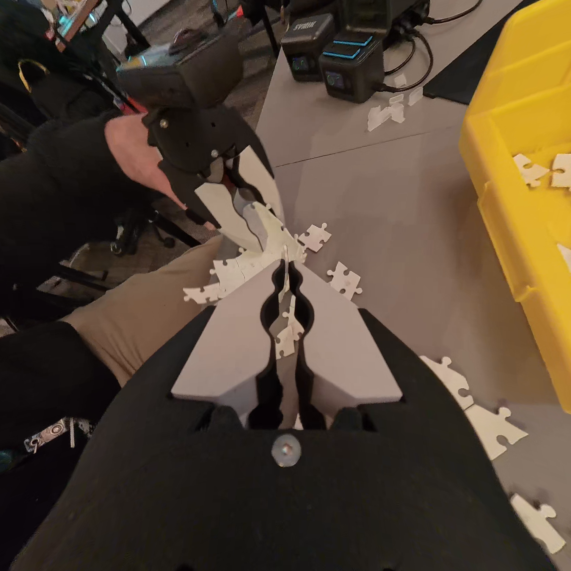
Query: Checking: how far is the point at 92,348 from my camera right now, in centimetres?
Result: 35.0 cm
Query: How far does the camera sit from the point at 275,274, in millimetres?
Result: 117 mm
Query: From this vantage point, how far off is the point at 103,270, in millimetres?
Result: 1828 mm
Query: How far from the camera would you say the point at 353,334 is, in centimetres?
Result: 8.3 cm
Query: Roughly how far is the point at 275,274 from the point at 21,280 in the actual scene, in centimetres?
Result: 38.6 cm
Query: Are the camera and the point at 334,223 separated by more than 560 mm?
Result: no
